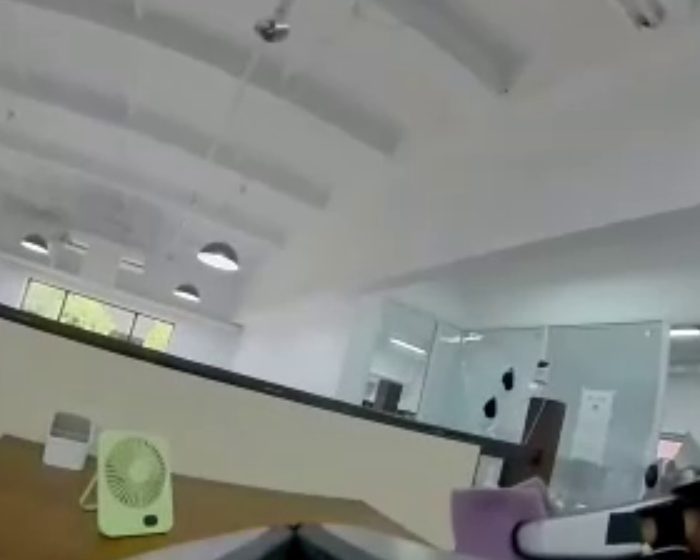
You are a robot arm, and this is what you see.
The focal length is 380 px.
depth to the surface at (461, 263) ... 3.0 metres
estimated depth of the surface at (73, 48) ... 3.0 metres
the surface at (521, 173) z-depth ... 2.7 metres
